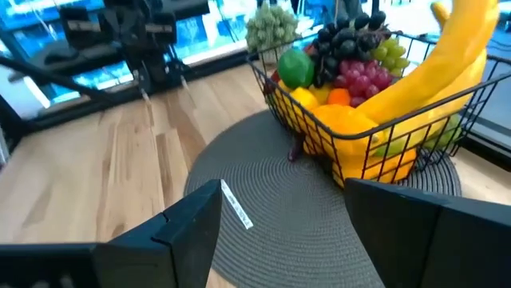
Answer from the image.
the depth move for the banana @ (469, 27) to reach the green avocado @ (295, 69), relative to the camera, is farther
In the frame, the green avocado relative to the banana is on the left.
